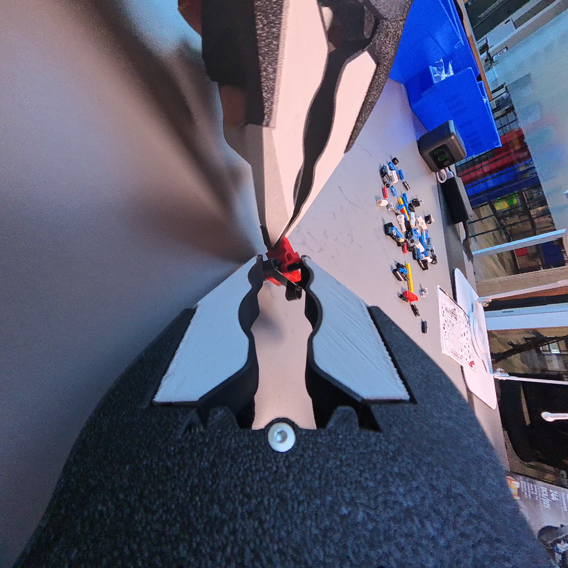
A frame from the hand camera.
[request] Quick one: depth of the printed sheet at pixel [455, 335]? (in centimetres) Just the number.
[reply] 36.8
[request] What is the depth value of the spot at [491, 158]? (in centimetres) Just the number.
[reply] 401.4
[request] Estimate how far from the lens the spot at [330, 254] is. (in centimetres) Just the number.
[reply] 21.2
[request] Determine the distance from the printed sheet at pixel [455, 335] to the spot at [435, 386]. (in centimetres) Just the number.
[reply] 37.8
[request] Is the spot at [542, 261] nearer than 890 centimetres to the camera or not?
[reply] yes
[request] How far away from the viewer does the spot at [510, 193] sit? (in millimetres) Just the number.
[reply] 3722
